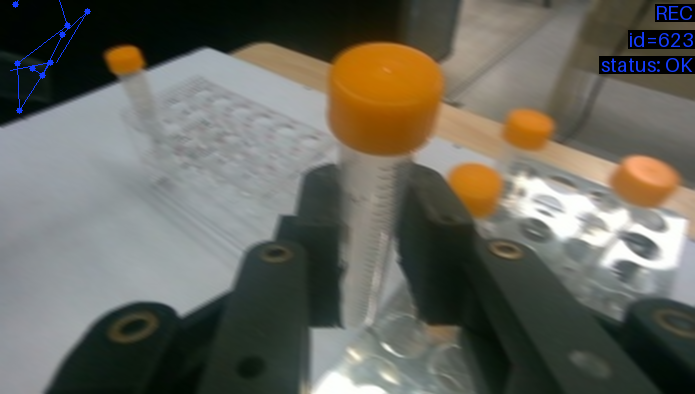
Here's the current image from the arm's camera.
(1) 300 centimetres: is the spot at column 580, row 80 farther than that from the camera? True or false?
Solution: false
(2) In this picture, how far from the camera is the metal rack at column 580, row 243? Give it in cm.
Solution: 19.4 centimetres
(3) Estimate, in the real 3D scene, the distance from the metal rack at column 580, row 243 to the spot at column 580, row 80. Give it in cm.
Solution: 153.9 centimetres
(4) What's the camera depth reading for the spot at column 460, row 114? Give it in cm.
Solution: 46.0 centimetres
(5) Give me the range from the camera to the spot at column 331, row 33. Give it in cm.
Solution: 144.0 centimetres
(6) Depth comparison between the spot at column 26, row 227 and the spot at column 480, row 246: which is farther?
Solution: the spot at column 26, row 227
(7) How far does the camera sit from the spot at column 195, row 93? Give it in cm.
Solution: 31.1 centimetres
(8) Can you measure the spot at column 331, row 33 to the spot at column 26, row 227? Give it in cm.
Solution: 133.5 centimetres
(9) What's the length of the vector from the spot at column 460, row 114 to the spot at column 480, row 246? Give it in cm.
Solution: 41.4 centimetres
